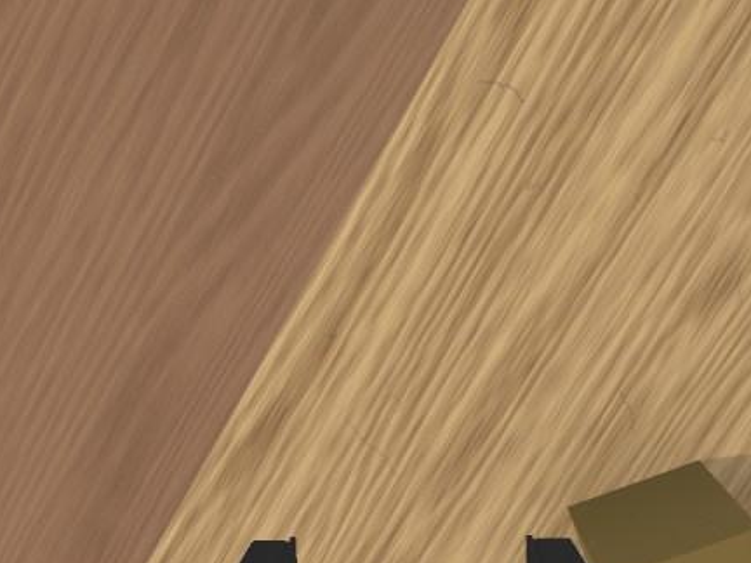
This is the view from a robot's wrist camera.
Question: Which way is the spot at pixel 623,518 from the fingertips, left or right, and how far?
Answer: 2.2 inches to the right or so.

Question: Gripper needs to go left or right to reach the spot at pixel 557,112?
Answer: Right, that's it.

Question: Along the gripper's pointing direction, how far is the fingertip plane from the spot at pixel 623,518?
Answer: Estimated 3.2 inches.

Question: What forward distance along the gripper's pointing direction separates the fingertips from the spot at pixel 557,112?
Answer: Estimated 3.8 inches.

